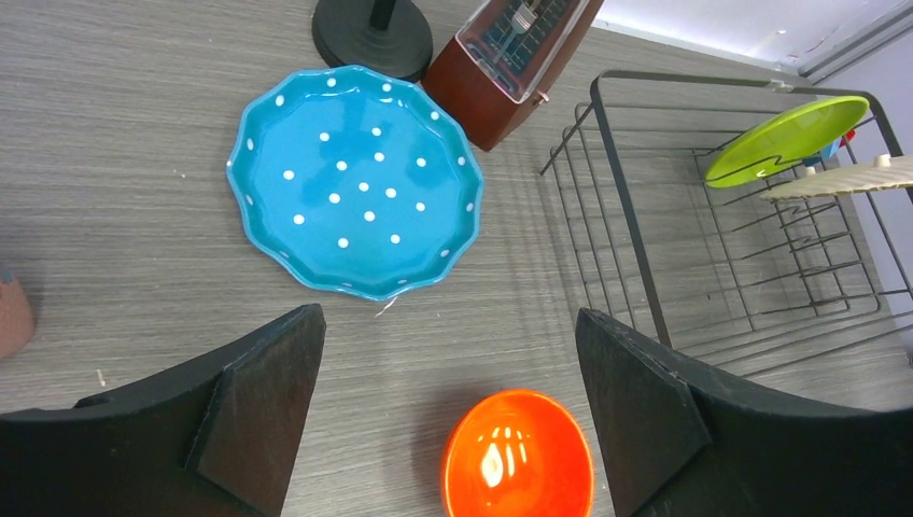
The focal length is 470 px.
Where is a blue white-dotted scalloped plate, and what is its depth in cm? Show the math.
Position in the image: (356, 182)
Opposite edges: (235, 146), (480, 221)
Size in the image = √((480 - 235)² + (221 - 146)²) = 256 px
True size ≈ 19.2 cm
Depth = focal length · true size / size in the image = 470 · 19.2 / 256 = 35.2 cm
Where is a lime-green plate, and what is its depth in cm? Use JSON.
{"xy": [771, 148], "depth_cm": 47.4}
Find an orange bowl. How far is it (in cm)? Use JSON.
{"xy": [518, 460], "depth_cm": 33.5}
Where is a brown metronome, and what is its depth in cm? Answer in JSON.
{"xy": [495, 69], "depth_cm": 38.3}
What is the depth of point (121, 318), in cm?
29.7
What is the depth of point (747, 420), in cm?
6.3
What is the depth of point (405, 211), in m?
0.380
